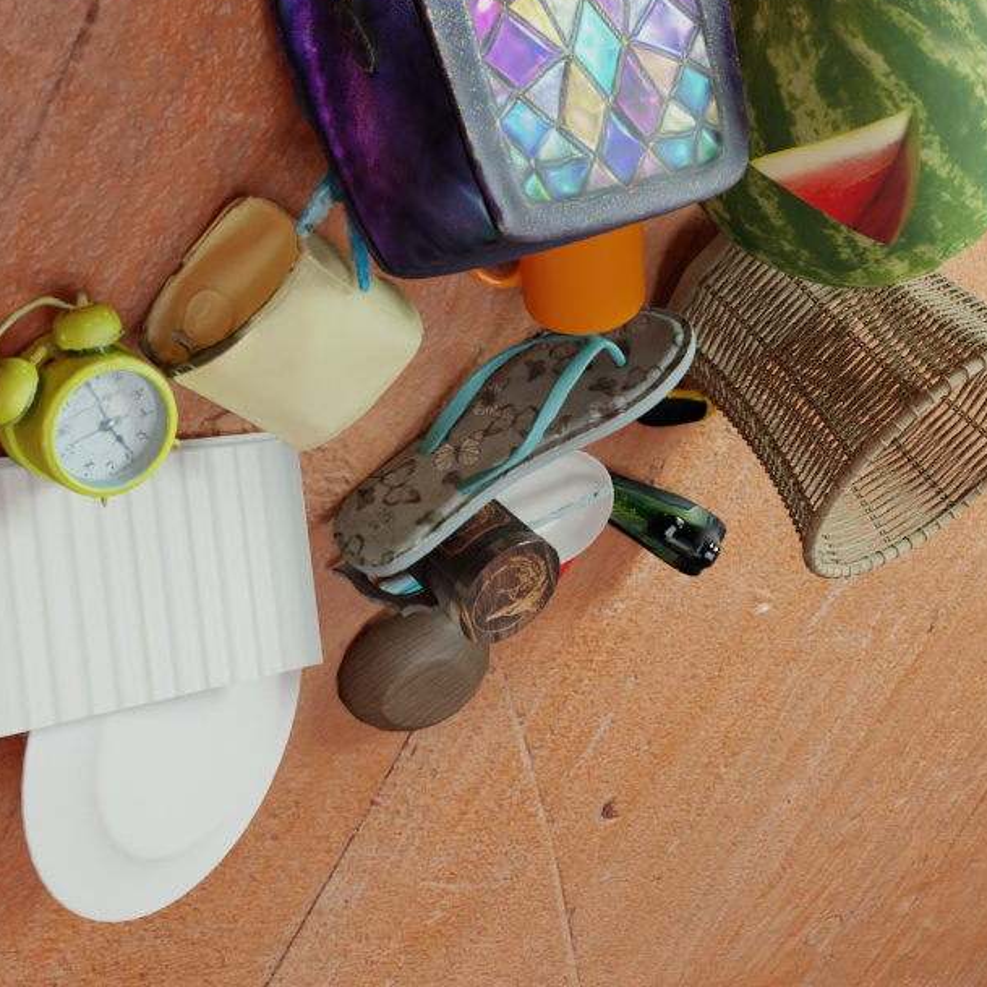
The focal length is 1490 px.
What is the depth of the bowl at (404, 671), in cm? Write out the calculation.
Opposite edges: (337, 671), (486, 671)
Real size parallel to the image plane ≈ 10.7 cm
Size in the image = 486 - 337 = 149 px
Depth = focal length * real size / size in the image = 1490 * 10.7 / 149 = 107.0 cm
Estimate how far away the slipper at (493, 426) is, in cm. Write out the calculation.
Opposite edges: (334, 545), (681, 318)
Real size parallel to the image plane ≈ 26.6 cm
Size in the image = sqrt((681 - 334)^2 + (545 - 318)^2) = 415 px
Depth = focal length * real size / size in the image = 1490 * 26.6 / 415 = 95.5 cm
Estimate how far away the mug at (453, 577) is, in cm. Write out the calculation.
Opposite edges: (333, 570), (560, 567)
Real size parallel to the image plane ≈ 14.9 cm
Size in the image = sqrt((560 - 333)^2 + (570 - 567)^2) = 227 px
Depth = focal length * real size / size in the image = 1490 * 14.9 / 227 = 97.8 cm
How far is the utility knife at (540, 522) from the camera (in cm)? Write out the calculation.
Opposite edges: (399, 594), (574, 468)
Real size parallel to the image plane ≈ 15.1 cm
Size in the image = sqrt((574 - 399)^2 + (594 - 468)^2) = 216 px
Depth = focal length * real size / size in the image = 1490 * 15.1 / 216 = 104.2 cm
